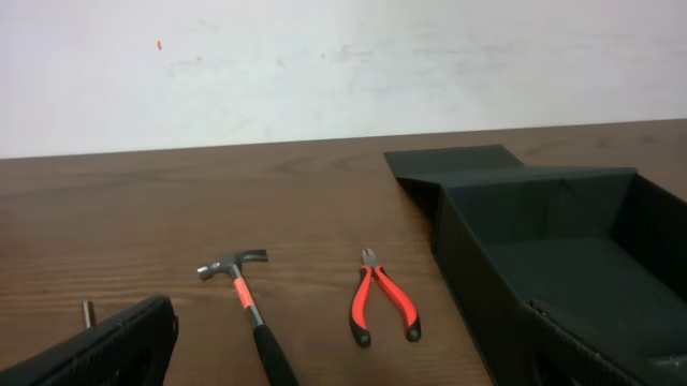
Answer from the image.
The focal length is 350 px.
Question: distance camera the hammer seen at (228, 266)
Options: 20 cm | 12 cm | 58 cm | 34 cm
Answer: 34 cm

Question: Determine, in the wrist camera frame, whether the TCP must shift up or down to point straight at the black handle seen at (277, 369).
Options: up | down
Answer: down

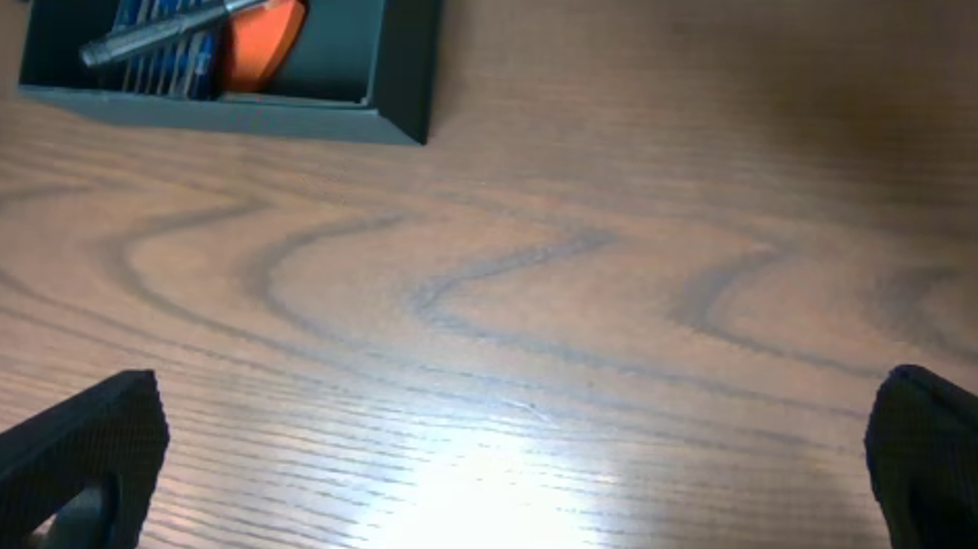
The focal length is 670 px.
Question: distance camera the black handle seen at (127, 42)
Options: 82 cm | 38 cm
Answer: 38 cm

